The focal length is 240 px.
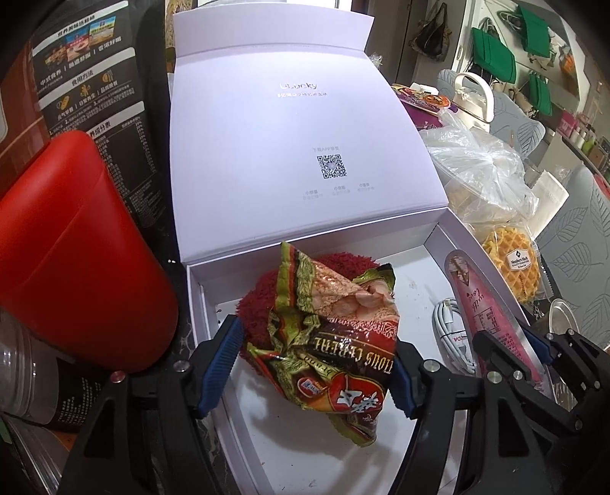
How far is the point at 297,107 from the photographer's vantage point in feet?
0.527

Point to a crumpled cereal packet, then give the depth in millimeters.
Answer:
(336, 343), 80 millimeters

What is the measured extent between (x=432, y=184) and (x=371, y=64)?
0.166 meters

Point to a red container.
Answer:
(76,267)

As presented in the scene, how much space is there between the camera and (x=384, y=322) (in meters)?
0.083

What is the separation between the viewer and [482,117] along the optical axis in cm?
25.4

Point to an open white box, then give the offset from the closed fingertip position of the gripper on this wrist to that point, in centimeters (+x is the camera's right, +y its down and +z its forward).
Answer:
[198,301], offset (-6.3, -0.9, -0.1)

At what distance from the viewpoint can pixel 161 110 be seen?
5.30 inches

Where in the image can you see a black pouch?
(88, 76)

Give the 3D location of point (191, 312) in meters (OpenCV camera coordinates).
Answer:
(-0.060, 0.029, 0.112)

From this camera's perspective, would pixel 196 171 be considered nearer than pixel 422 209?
Yes

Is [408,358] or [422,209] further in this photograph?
[422,209]

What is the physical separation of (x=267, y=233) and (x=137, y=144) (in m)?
0.129

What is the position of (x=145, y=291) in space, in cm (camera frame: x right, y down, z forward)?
(-9.5, 2.0, 11.7)

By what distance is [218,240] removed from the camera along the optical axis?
13.4 centimetres

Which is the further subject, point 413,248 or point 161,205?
point 413,248

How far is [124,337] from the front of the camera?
103 millimetres

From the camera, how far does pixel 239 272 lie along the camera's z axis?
15.0cm

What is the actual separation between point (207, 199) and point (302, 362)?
111mm

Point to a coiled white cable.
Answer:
[450,335]

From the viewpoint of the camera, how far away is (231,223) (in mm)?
137

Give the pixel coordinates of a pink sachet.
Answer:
(484,316)

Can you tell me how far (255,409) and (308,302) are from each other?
97 millimetres
